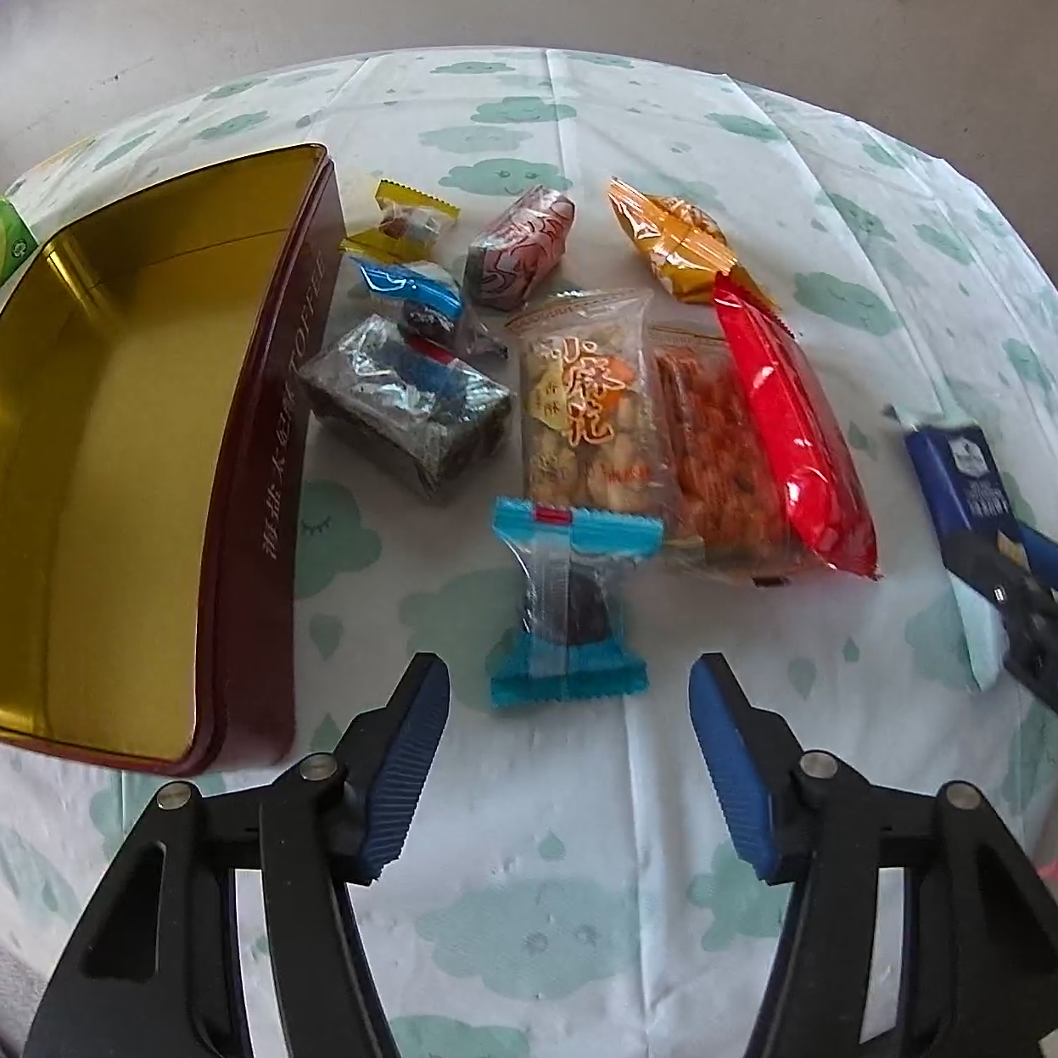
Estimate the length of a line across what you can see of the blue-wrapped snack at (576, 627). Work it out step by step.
Real size ≈ 5.3 cm
Edge pixels: (575, 699), (578, 509)
Size in the image = √((578 - 575)² + (699 - 509)²) = 190 px
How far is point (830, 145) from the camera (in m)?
0.330
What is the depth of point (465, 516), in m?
0.161
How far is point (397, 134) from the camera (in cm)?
24.5
